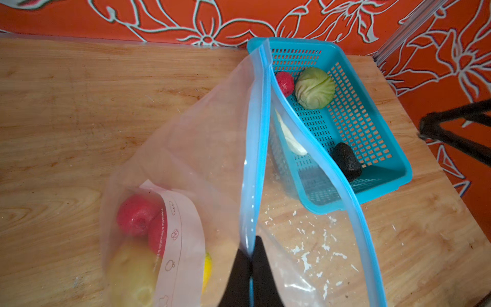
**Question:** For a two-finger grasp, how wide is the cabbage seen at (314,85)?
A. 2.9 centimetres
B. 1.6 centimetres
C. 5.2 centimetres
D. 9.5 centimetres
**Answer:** D

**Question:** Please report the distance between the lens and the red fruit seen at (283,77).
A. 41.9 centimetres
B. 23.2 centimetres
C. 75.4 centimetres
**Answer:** A

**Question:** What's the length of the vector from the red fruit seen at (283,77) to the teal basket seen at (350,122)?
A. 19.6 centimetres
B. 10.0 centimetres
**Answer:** A

